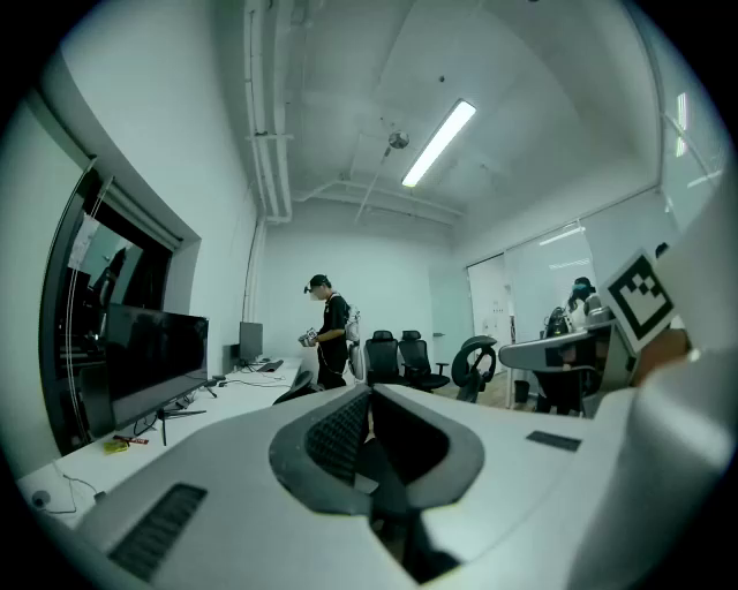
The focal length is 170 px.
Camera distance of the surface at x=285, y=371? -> 153 cm
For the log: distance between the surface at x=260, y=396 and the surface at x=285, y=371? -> 70 cm
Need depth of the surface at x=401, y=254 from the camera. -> 290 cm
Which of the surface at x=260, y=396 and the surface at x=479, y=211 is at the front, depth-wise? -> The surface at x=260, y=396
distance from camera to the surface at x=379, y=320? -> 262 cm
